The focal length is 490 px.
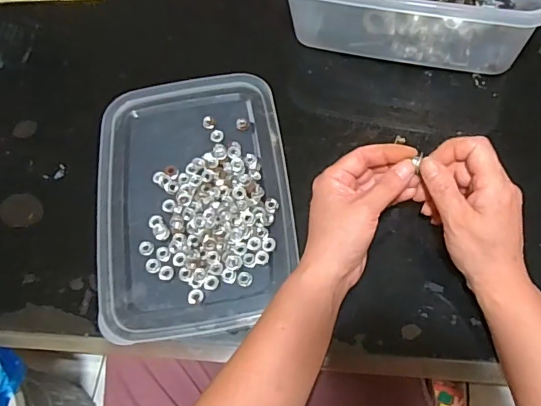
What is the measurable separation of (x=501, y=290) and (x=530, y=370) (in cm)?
5.5

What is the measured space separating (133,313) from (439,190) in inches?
10.34

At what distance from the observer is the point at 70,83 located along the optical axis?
516 millimetres

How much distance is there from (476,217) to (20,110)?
0.45 m

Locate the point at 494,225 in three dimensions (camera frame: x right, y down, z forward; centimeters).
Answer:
(15.7, 1.5, 33.6)

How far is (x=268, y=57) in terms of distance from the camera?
493 millimetres

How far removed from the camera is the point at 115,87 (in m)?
0.51

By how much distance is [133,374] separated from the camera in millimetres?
445

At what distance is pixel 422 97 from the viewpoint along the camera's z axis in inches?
18.23

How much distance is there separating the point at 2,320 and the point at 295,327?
250 millimetres

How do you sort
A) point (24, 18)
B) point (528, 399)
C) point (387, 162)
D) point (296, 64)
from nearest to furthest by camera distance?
1. point (528, 399)
2. point (387, 162)
3. point (296, 64)
4. point (24, 18)

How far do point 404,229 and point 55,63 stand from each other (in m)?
0.40

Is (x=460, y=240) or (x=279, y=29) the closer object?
(x=460, y=240)

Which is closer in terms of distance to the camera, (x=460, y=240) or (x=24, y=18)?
(x=460, y=240)

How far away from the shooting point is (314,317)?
0.35m

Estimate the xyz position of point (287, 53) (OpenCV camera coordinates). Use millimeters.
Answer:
(18, -152, 494)

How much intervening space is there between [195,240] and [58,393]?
0.42m

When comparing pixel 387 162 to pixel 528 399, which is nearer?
pixel 528 399

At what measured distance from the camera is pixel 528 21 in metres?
0.40

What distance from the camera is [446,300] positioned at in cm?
38.7

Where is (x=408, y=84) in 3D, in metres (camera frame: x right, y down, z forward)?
(0.135, -0.116, 0.470)

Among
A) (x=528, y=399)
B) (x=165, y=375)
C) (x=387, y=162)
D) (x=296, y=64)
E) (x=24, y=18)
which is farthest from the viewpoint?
(x=24, y=18)

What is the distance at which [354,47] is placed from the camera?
0.49 meters
